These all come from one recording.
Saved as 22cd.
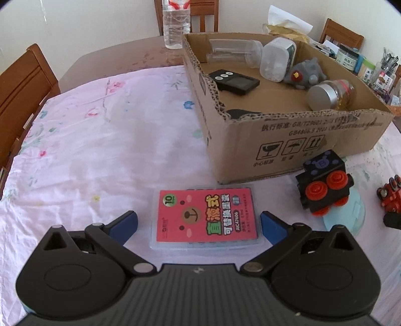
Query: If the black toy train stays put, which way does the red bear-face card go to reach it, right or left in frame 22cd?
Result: Right.
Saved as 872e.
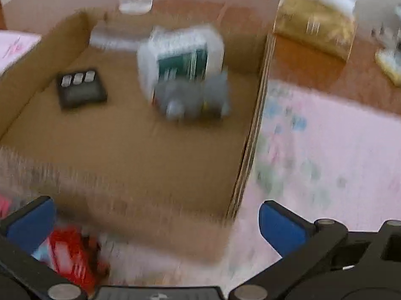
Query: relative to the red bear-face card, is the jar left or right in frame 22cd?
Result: Right.
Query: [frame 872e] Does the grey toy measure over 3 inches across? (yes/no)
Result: No.
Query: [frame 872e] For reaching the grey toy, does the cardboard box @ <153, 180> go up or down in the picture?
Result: Up.
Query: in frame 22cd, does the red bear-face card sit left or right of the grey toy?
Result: Left.
